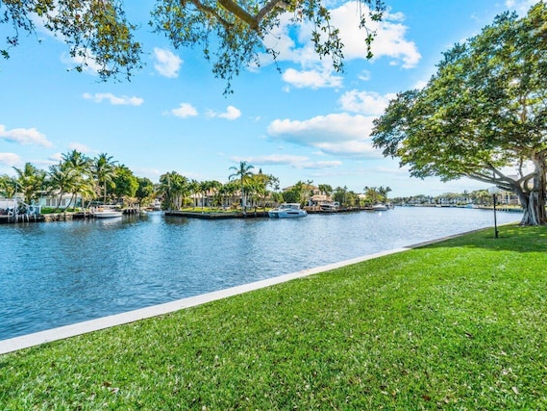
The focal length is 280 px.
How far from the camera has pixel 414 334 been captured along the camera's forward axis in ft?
13.0

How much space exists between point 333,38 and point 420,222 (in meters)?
42.7

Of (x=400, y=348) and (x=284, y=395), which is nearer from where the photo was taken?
(x=284, y=395)

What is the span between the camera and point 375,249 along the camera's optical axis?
1750cm

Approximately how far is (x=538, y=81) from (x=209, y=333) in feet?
60.3

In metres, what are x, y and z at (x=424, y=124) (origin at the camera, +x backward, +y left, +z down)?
(-15.11, -8.23, -4.39)

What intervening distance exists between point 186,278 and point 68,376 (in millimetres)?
8024

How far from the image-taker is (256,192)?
6722cm

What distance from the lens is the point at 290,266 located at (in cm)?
1340

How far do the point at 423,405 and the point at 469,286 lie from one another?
162 inches

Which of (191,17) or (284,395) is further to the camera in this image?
(191,17)

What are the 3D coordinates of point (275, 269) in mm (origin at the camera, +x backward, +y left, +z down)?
(-12647, -97, 2913)

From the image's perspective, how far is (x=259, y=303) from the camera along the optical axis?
225 inches

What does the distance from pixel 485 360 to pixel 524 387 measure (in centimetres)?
46

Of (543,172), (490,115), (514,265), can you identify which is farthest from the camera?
(543,172)

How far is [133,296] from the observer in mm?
9026

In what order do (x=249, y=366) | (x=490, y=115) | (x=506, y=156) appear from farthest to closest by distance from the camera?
(x=506, y=156) → (x=490, y=115) → (x=249, y=366)

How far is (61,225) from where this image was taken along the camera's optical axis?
35368mm

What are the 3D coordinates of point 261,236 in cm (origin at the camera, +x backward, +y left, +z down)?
(-2634, 106, 290)

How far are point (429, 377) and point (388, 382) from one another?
1.51ft

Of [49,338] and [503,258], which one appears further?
[503,258]

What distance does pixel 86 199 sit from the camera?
53328 mm

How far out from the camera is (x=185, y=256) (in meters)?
16.2
